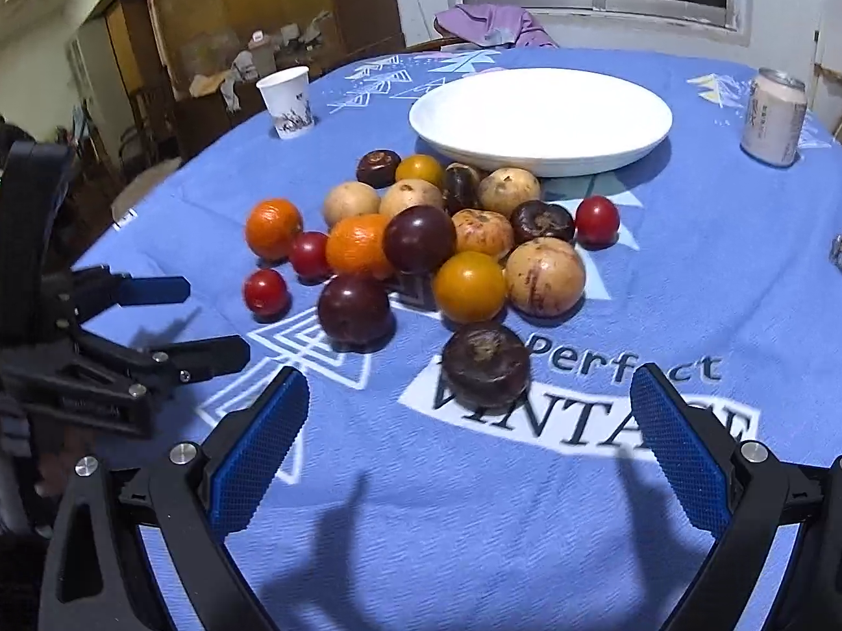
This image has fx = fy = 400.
If this camera image were flipped horizontally twice, which side of the dark brown fruit at [485, 365] would the paper cup be on: left or right?
=> Left
With left and right reversed by mistake, which of the dark brown fruit at [485, 365] or the paper cup would be picked as 'the one on the right'?
=> The paper cup
With +z pointing forward from the camera, does the dark brown fruit at [485, 365] have the greater z coordinate compared with the paper cup?
=> No
After flipping this image so top swaps with bottom, is the white plate at [550, 122] on the left or right?
=> Right
